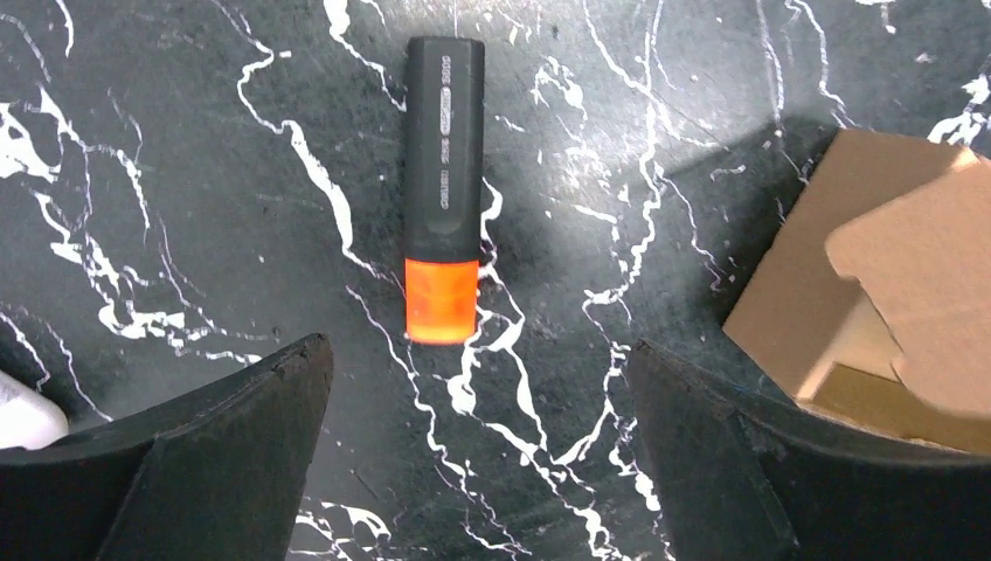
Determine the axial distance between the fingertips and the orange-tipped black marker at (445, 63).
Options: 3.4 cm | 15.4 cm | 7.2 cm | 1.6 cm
7.2 cm
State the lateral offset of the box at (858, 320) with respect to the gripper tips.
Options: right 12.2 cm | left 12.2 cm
right 12.2 cm
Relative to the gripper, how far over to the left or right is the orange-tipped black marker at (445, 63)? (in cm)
Left 1.0 cm
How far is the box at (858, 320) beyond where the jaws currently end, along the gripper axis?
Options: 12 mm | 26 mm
12 mm
